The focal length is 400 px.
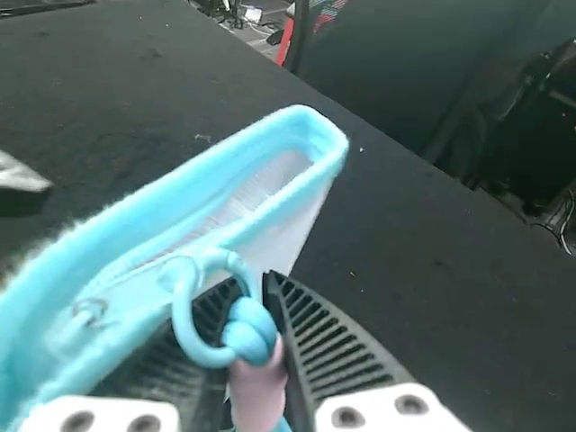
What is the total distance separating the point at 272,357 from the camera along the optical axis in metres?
0.105

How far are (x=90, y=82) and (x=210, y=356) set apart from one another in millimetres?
423

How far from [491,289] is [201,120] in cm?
32.1

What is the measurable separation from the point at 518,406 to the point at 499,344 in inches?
1.84

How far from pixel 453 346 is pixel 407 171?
18.6 centimetres

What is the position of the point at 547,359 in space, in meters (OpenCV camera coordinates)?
(0.205, 0.116, 0.329)

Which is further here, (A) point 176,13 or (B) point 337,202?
(A) point 176,13

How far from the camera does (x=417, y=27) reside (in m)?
0.658

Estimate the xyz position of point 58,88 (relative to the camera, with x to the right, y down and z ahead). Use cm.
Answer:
(-23.8, -13.0, 41.2)

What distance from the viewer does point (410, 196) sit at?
0.408m

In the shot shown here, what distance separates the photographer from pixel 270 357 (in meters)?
0.105

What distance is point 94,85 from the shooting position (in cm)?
42.5

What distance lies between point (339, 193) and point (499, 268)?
0.162 m

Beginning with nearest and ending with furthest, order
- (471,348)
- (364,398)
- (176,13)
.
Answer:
(364,398) → (471,348) → (176,13)

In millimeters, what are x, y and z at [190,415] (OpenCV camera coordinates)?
(-20, 39, 79)

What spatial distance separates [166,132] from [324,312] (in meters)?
0.332

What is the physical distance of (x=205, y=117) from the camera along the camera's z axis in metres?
0.423

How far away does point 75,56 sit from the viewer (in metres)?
0.452

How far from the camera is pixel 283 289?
0.405 feet

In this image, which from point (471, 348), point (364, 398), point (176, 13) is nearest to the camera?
point (364, 398)

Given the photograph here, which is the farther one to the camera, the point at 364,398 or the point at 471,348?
the point at 471,348

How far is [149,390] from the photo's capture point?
83mm

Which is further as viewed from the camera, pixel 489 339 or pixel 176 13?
pixel 176 13
